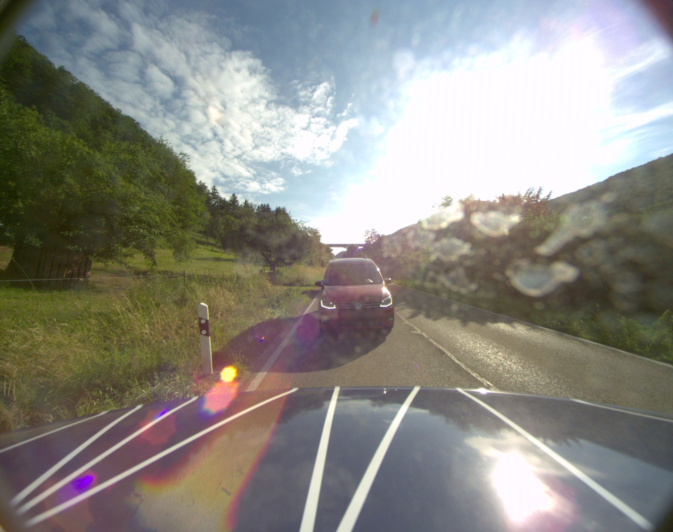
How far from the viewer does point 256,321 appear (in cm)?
684

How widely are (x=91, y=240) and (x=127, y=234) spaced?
1.01m

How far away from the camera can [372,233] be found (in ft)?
235

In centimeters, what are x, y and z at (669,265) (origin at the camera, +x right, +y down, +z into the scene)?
(936, -10, 666)

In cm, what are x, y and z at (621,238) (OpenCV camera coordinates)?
(955, -100, 795)

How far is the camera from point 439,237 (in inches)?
737

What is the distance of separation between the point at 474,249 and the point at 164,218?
703 inches

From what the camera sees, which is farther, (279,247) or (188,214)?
(188,214)

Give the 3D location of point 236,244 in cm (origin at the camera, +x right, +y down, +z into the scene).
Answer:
(-880, -209, 2056)

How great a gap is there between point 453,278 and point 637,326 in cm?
1461

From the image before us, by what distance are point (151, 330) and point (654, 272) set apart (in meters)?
13.9

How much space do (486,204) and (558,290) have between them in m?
8.69

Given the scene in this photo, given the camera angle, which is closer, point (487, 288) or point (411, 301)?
point (411, 301)

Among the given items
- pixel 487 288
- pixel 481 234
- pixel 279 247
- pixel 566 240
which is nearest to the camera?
pixel 566 240

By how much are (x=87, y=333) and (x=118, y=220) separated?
222 inches

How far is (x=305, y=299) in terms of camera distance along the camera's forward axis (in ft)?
37.7

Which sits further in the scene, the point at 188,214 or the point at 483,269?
the point at 188,214

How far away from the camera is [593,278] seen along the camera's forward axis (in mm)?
9006

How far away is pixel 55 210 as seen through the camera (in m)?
7.16

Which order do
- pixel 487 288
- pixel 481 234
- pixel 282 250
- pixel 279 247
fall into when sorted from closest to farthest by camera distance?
1. pixel 487 288
2. pixel 481 234
3. pixel 282 250
4. pixel 279 247

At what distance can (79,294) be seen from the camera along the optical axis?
8.19 metres

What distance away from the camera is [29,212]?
268 inches

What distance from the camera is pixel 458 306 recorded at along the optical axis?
924 centimetres
